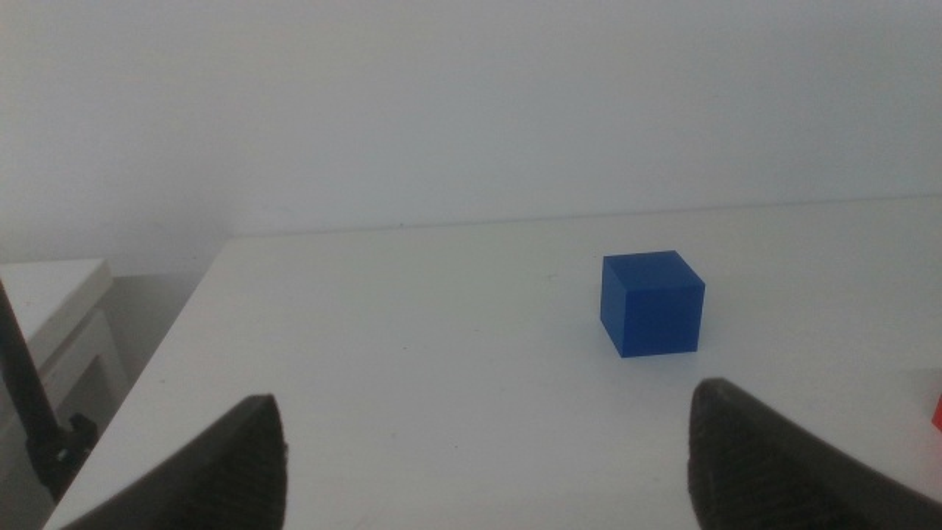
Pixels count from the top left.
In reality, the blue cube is 7 centimetres wide.
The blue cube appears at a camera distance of 42 centimetres.
